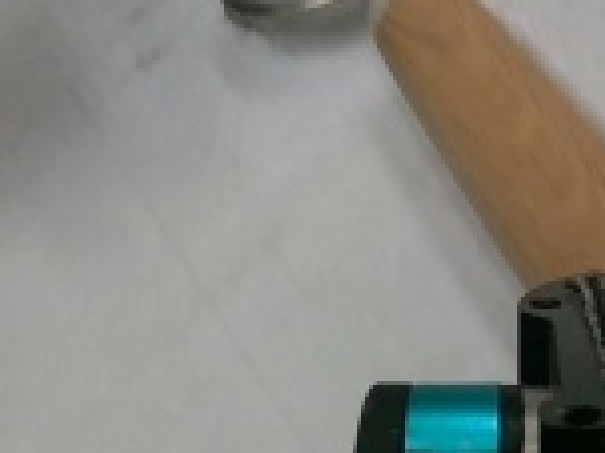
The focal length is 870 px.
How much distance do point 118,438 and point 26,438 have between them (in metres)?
0.03

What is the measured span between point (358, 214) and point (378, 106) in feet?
0.09

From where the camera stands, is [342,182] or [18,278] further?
[18,278]

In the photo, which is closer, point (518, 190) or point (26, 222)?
point (518, 190)

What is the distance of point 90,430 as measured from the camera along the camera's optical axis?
19.1 centimetres

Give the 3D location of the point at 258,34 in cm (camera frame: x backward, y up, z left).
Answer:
(-24.0, 4.9, 1.0)

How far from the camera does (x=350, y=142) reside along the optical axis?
191 mm

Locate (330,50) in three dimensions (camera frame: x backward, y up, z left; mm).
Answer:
(-216, 42, -8)

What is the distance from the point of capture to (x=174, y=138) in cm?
23.5

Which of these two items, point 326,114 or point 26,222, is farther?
point 26,222

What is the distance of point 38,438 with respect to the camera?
0.20 metres

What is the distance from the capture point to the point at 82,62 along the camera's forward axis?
29.2cm

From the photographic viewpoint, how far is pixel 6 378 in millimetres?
221

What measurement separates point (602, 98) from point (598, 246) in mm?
48

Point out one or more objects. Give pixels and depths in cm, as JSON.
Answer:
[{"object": "handle", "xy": [534, 154], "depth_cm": 13.4}]

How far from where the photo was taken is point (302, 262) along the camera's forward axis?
0.18 m

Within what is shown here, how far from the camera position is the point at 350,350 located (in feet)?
0.52
